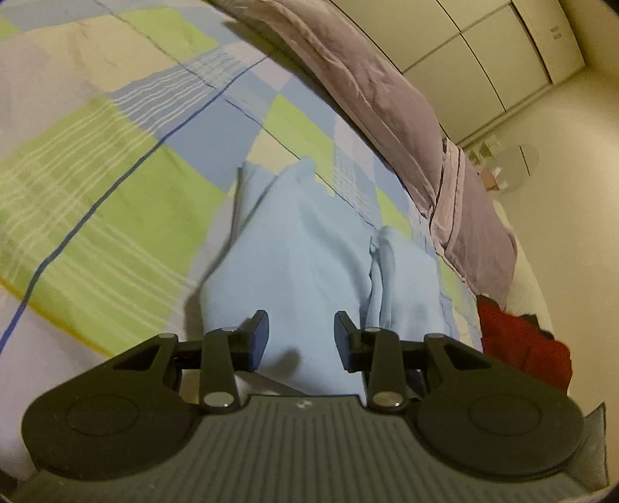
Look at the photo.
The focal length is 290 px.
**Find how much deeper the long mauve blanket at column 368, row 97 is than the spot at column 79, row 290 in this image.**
About 51.1 centimeters further away.

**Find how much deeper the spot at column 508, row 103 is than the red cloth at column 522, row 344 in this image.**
About 110.4 centimeters further away.

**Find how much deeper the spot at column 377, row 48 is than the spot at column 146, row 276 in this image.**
About 155.8 centimeters further away.

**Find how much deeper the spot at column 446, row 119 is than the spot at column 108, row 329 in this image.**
About 195.4 centimeters further away.

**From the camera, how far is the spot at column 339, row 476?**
3.9 centimeters or so.

